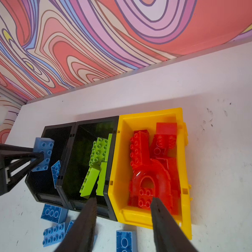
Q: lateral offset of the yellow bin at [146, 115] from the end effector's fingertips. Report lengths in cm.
right: 4.8

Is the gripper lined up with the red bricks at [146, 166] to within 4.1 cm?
no

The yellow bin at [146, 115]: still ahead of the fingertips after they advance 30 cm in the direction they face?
no

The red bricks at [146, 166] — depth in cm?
25.2

